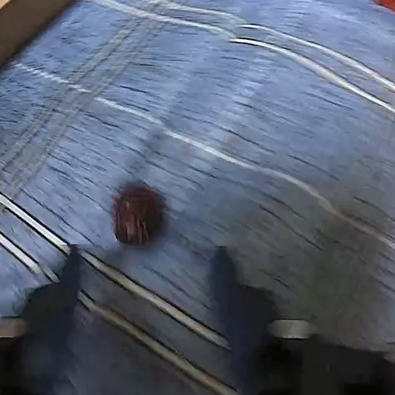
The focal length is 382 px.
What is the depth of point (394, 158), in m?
0.151
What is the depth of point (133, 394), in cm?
11.7
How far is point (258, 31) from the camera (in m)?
0.202
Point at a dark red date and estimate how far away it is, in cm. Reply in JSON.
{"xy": [138, 214], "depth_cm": 14.2}
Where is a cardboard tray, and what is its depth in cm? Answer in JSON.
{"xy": [2, 45], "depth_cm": 20.8}
